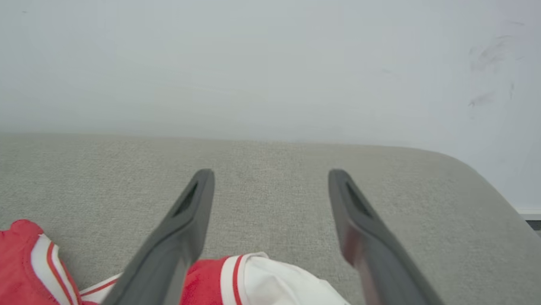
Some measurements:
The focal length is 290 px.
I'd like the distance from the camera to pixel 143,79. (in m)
0.555 m

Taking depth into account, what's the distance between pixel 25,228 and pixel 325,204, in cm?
28.4 cm

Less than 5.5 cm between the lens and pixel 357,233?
no

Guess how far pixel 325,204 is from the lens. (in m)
0.321 m

